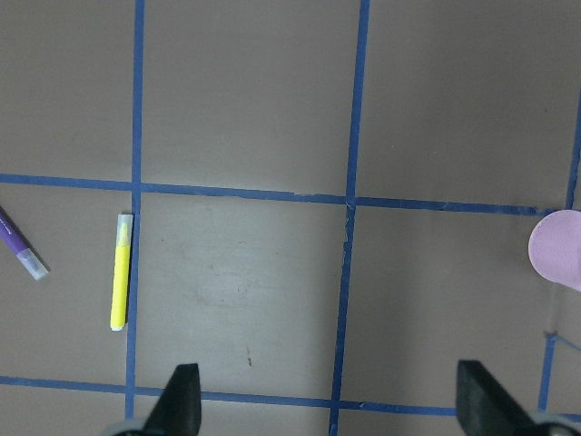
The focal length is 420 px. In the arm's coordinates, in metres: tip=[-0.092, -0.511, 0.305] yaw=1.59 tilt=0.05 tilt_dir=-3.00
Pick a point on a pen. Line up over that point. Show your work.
Pen: at (125, 218)
Going straight down, the gripper lands at: (308, 252)
Error right in the image ≈ -0.202 m
Error up in the image ≈ 0.043 m
Image right, in the arm's axes = (cos(yaw), sin(yaw)) = (cos(1.59), sin(1.59)) = (-0.019, 1.000)
Image up, in the arm's axes = (-sin(yaw), cos(yaw)) = (-1.000, -0.019)
Move = error right × image right + error up × image up = -0.202 × (-0.019, 1.000) + 0.043 × (-1.000, -0.019) = (-0.039, -0.203) m
New position = tip + move = (-0.092, -0.511) + (-0.039, -0.203) = (-0.131, -0.714) m
Distance to move = √((-0.039)² + (-0.203)²) = 0.207 m
Lined up before the move (within 0.02 m)? 0.207 ≥ 0.02, so no
